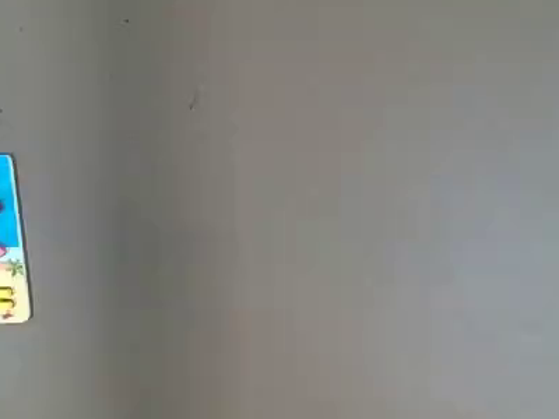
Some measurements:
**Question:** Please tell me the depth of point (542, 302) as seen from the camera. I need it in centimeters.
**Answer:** I'd say 57.9 centimeters.

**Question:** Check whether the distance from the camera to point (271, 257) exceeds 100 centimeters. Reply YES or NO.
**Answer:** NO

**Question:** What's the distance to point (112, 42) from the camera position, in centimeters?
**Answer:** It's roughly 53.9 centimeters from the lens.

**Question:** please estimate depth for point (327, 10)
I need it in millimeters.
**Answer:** Maybe 538 millimeters.

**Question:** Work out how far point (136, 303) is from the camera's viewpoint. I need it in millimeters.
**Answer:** Maybe 572 millimeters.

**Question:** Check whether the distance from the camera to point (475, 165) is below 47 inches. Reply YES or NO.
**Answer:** YES

